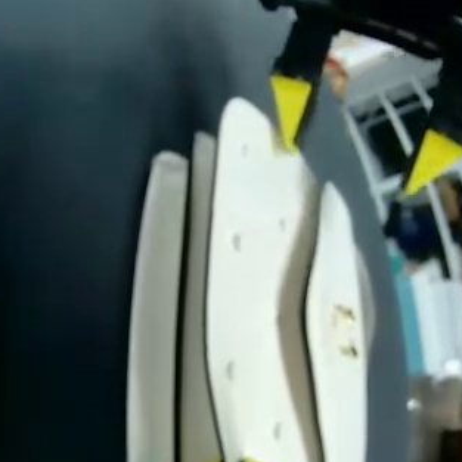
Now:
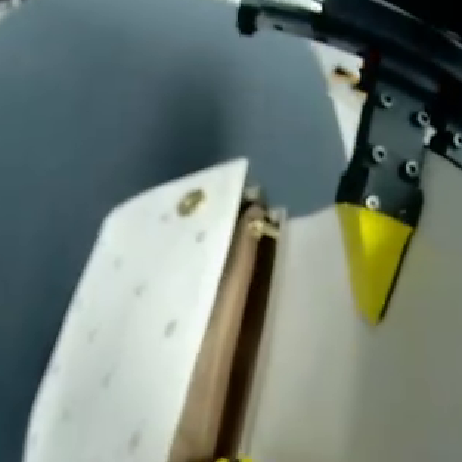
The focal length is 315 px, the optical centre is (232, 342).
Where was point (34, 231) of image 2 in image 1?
[86, 143]
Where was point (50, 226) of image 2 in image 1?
[111, 139]
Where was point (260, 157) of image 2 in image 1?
hidden
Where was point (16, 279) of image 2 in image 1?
[68, 218]
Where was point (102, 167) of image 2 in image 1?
[161, 79]
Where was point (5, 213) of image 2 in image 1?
[29, 114]
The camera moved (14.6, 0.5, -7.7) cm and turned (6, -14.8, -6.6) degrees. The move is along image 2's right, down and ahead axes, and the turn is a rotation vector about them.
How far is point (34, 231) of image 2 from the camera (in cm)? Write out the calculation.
Match in image 1: (86, 143)
Lens distortion: too large to triangulate
Depth by eye ≈ 22.4 cm
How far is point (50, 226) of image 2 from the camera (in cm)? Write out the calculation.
Match in image 1: (111, 139)
Lens distortion: too large to triangulate
Depth by eye ≈ 23.2 cm
